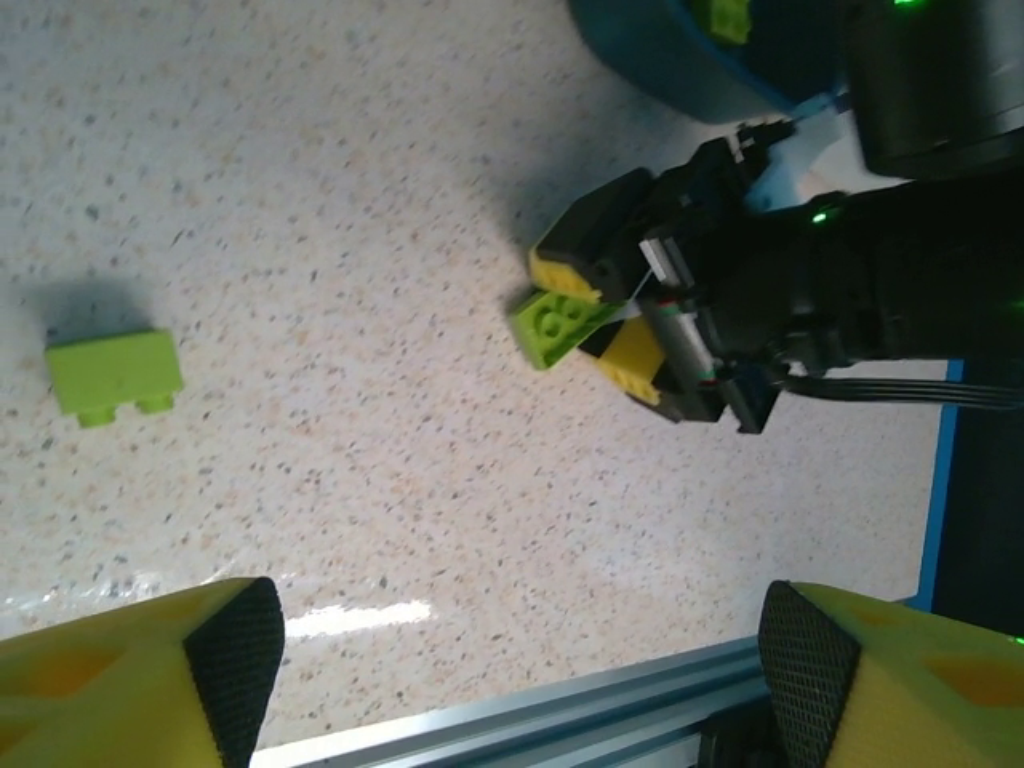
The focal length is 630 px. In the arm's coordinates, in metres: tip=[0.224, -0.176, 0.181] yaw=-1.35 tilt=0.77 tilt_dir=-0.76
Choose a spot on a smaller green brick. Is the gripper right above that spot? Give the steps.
Smaller green brick: at (101, 375)
Spot straight below the gripper: (230, 451)
Gap right in the picture ~ -0.041 m
Gap up in the picture ~ 0.030 m
Picture right, in the arm's axes = (cos(yaw), sin(yaw)) = (cos(-1.35), sin(-1.35)) = (0.219, -0.976)
Picture up, in the arm's axes = (-sin(yaw), cos(yaw)) = (0.976, 0.219)
Move = gap right * picture right + gap up * picture up = -0.041 * (0.219, -0.976) + 0.030 * (0.976, 0.219) = (0.020, 0.047) m
Goal = tip + move = (0.224, -0.176) + (0.020, 0.047) = (0.244, -0.129) m
Distance to move = sqrt(0.020**2 + 0.047**2) = 0.051 m
Lined up (within 0.02 m)? 0.051 >= 0.02, so no
